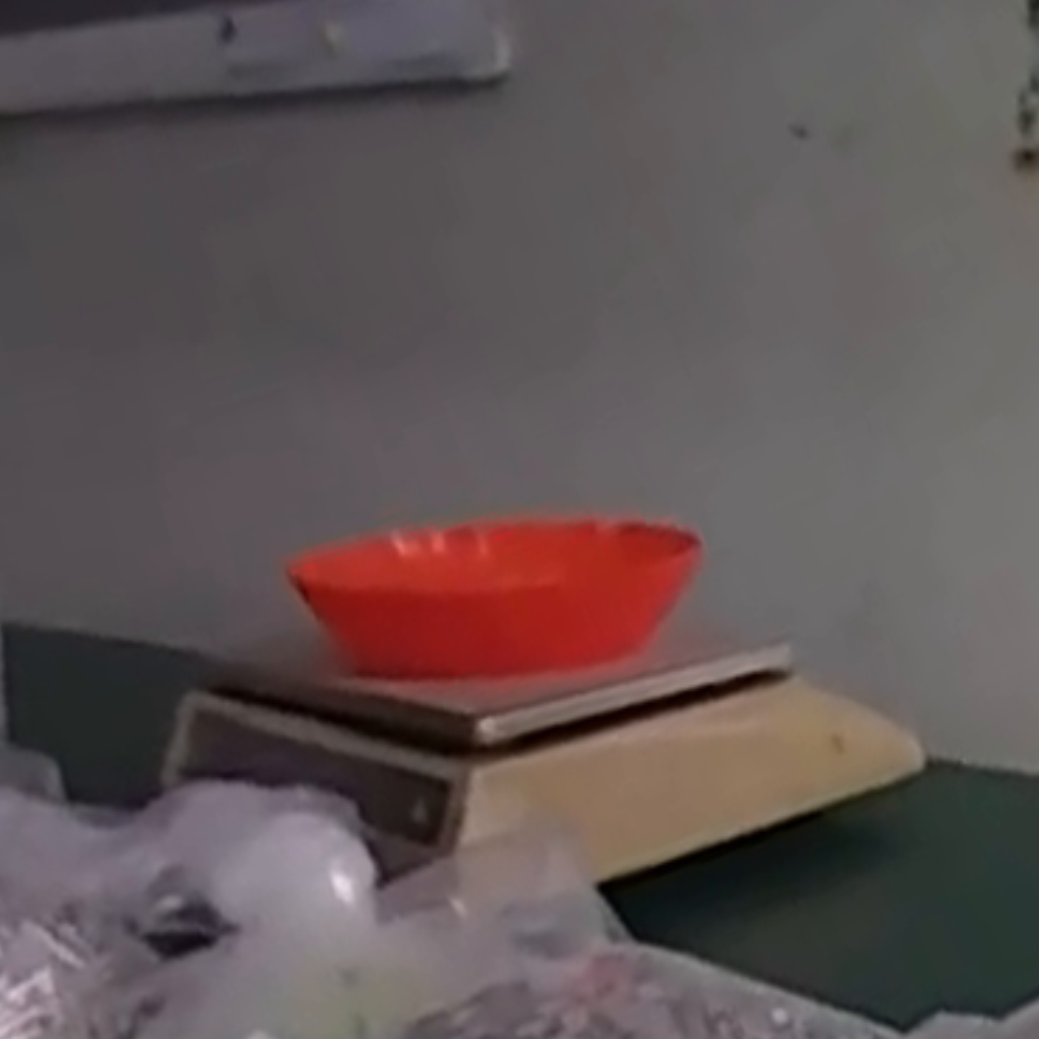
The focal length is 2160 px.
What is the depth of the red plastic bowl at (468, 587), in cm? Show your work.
Edges: (288, 579), (701, 561)
True size ≈ 22.4 cm
Size in the image = √((701 - 288)² + (579 - 561)²) = 413 px
Distance = focal length × true size / size in the image = 2160 × 22.4 / 413 = 117.2 cm
